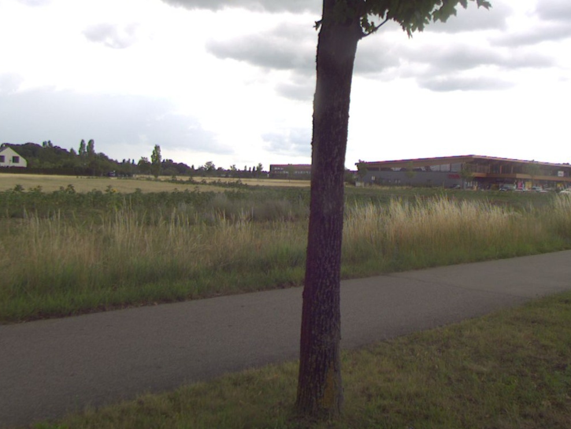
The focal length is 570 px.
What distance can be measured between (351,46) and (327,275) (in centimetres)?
620

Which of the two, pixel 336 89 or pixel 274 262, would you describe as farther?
pixel 274 262

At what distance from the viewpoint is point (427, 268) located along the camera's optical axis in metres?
10.6

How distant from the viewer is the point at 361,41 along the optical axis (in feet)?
11.1

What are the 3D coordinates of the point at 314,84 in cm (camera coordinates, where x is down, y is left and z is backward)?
(-74, -17, -340)

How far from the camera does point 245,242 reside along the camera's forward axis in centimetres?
1308

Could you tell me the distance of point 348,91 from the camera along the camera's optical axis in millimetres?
3338

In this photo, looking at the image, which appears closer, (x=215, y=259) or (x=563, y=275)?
(x=215, y=259)

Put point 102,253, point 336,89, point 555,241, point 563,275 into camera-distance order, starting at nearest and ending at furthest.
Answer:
point 336,89 → point 102,253 → point 563,275 → point 555,241

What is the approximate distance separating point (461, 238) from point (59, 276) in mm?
8831

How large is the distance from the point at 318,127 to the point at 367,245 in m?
7.74

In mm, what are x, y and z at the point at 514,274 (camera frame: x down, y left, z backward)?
(957, -3865, -9930)

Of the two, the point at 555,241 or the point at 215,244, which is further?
the point at 555,241

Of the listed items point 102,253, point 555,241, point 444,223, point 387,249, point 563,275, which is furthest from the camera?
point 555,241

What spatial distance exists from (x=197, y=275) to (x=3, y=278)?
99.9 inches

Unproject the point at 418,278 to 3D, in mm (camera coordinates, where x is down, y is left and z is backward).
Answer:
(979, -2130, -9350)

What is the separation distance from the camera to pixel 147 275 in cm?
783

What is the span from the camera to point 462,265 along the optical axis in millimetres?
11031

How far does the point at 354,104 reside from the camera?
3.39 metres

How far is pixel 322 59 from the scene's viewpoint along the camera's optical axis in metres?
3.37

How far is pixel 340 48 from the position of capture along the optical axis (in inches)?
130

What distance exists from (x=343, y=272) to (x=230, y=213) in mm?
13562

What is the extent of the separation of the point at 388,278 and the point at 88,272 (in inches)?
181
